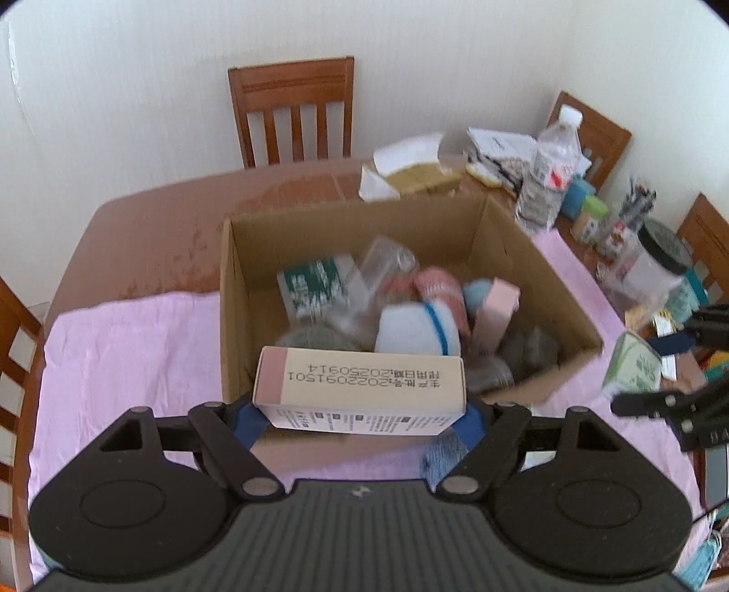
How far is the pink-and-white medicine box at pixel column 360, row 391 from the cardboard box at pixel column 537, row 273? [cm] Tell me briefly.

roughly 27.0 cm

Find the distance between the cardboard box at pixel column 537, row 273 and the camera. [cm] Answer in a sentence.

The camera is 30.9 cm from the cardboard box at pixel column 537, row 273.

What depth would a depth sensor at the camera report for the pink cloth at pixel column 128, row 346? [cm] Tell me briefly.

About 31.9 cm.

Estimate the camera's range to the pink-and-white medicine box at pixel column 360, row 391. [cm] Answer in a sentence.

The camera is 11.6 cm from the pink-and-white medicine box at pixel column 360, row 391.

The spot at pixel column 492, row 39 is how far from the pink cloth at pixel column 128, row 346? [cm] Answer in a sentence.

It's about 137.2 cm.

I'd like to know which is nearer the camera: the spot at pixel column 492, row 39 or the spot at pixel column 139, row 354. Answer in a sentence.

It looks like the spot at pixel column 139, row 354 is nearer.

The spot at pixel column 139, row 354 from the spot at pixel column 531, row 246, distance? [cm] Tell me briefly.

Roughly 43.2 cm.

